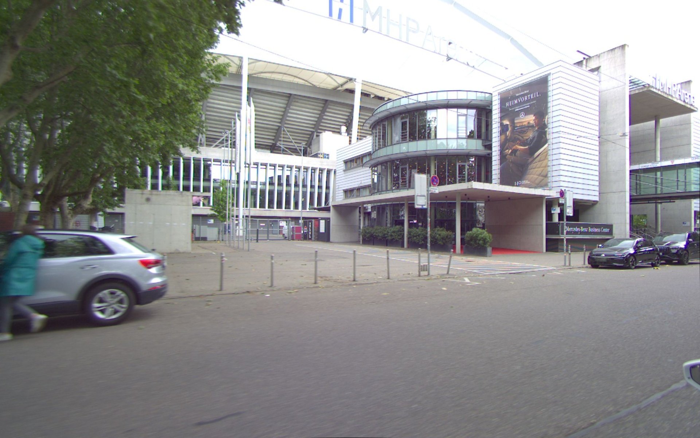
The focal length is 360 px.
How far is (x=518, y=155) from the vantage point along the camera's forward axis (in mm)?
31102

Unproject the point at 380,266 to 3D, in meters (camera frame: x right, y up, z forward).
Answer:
(1.19, -1.84, 15.27)

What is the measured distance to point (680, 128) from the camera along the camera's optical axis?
39289mm

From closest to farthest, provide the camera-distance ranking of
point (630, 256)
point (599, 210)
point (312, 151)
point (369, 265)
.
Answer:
point (369, 265) → point (630, 256) → point (599, 210) → point (312, 151)

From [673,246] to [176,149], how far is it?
1189 inches

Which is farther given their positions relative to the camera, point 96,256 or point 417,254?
point 417,254

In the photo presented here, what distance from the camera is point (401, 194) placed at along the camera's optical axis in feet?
97.8

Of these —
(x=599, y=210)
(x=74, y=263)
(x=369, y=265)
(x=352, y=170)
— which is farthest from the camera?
(x=352, y=170)

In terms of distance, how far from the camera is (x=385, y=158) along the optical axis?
3802 cm

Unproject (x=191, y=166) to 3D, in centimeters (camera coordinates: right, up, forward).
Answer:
(-2618, 866, 5827)

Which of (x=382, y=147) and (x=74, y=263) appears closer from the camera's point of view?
(x=74, y=263)

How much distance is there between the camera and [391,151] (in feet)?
117

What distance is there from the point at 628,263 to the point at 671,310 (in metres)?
12.1

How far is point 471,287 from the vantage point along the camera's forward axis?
9899 millimetres

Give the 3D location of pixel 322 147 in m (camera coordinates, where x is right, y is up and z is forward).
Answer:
(-6.18, 14.31, 72.34)

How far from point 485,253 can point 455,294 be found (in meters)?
15.8

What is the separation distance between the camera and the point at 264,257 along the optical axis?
1819 cm

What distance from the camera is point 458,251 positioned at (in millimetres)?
24694

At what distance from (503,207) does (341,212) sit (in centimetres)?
1750

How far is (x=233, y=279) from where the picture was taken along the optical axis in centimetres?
1138

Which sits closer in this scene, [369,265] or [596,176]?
[369,265]

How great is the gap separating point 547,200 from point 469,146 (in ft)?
27.8

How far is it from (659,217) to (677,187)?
34.4 feet
